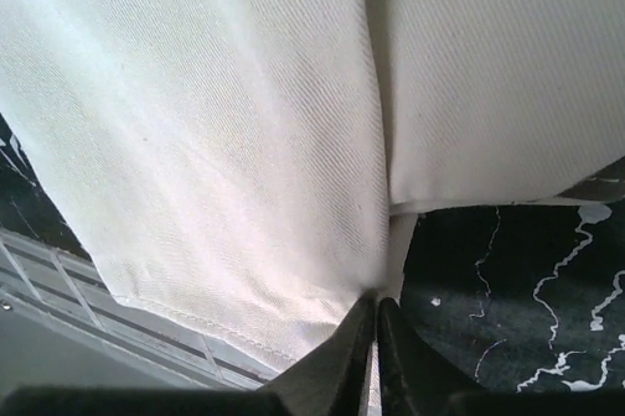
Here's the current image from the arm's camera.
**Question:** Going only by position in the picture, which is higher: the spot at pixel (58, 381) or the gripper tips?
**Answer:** The gripper tips are higher in the picture.

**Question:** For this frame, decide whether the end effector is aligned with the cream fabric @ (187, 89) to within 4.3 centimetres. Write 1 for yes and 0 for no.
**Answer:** 0

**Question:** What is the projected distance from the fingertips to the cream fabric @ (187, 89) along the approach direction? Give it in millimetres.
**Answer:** Estimated 19 millimetres.

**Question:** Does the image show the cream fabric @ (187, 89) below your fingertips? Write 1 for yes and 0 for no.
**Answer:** 0.

